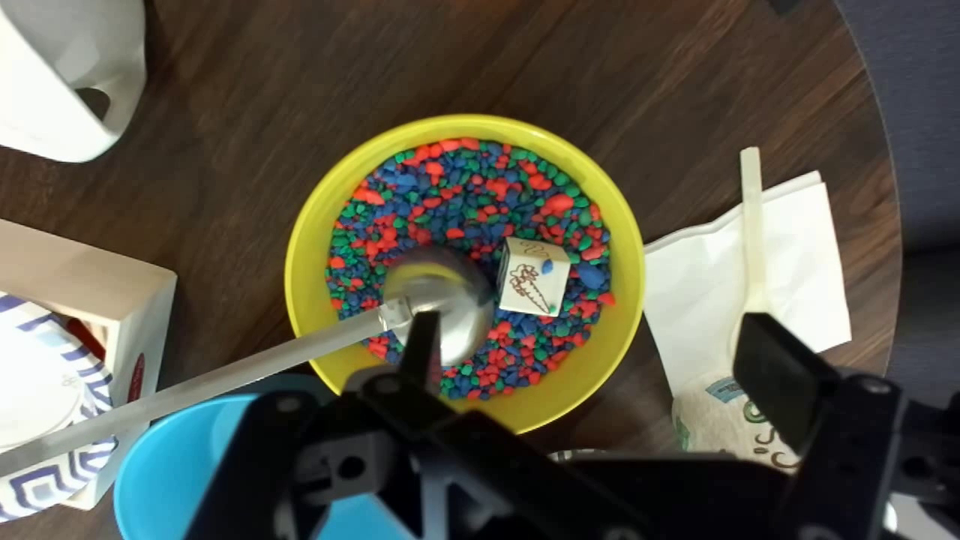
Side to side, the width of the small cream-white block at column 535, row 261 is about 3 cm.
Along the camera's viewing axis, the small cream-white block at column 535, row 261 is 27 cm out.
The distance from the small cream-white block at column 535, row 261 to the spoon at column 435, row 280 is 5 cm.
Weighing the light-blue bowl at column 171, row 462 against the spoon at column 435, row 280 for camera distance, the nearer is the spoon.
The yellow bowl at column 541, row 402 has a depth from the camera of 31 cm.
